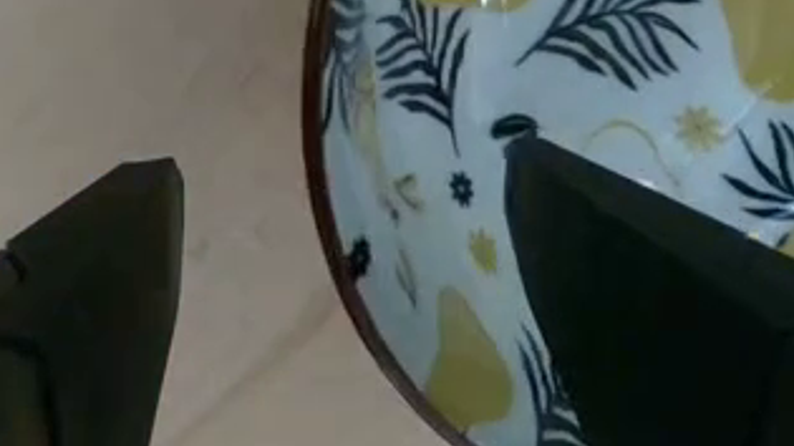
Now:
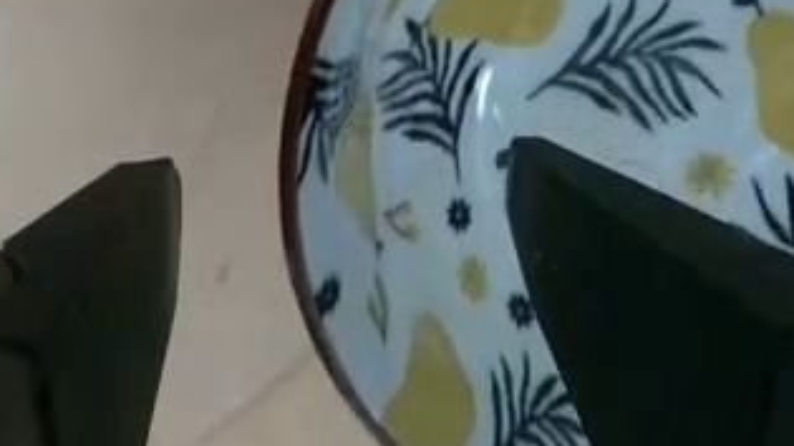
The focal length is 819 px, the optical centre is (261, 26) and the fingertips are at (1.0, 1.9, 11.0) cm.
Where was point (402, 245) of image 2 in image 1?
[413, 217]
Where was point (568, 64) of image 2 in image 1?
[551, 27]
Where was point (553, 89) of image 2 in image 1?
[538, 54]
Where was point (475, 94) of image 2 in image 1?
[464, 62]
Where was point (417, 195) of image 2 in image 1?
[420, 167]
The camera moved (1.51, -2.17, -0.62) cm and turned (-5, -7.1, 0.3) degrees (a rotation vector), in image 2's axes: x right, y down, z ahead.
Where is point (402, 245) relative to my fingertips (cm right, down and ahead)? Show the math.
Match in image 1: (413, 217)
Lens distortion: small
Without the rotation = (413, 217) rotated by (5, 7.1, -0.3) degrees = (518, 147)
Shift in x = 518 − 402 = 116 px
Pixels from centre = 518 − 261 = 257 px
Depth = (focal length × move right − pixels from centre × move ahead) ÷ shift = (819 × 1.51 − 257 × (-0.62)) ÷ 116 = (1236.69 − (-159.34)) ÷ 116 = 1396.03 ÷ 116 = 12.0 cm
Right of the camera = (x − centre x) × depth ÷ focal length = (402 − 261) × 12.0 ÷ 819 = 2.1 cm
Down from the camera = (y − centre y) × depth ÷ focal length = (245 − 26) × 12.0 ÷ 819 = 3.2 cm
Offset = (right, down, depth) − fingertips = (2.1, 3.2, 12.0) − (1.0, 1.9, 11.0) = (1.1, 1.3, 1.0) cm
Would the fingertips close on that exact spot? maybe
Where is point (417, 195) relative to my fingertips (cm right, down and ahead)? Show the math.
Match in image 1: (420, 167)
Lens distortion: small
Without the rotation = (420, 167) rotated by (5, 7.1, -0.3) degrees = (527, 96)
Shift in x = 527 − 417 = 110 px
Pixels from centre = 527 − 261 = 266 px
Depth = (focal length × move right − pixels from centre × move ahead) ÷ shift = (819 × 1.51 − 266 × (-0.62)) ÷ 110 = (1236.69 − (-164.92)) ÷ 110 = 1401.61 ÷ 110 = 12.7 cm
Right of the camera = (x − centre x) × depth ÷ focal length = (417 − 261) × 12.7 ÷ 819 = 2.4 cm
Down from the camera = (y − centre y) × depth ÷ focal length = (195 − 26) × 12.7 ÷ 819 = 2.6 cm
Offset = (right, down, depth) − fingertips = (2.4, 2.6, 12.7) − (1.0, 1.9, 11.0) = (1.4, 0.7, 1.7) cm
Would the fingertips close on that exact spot? maybe
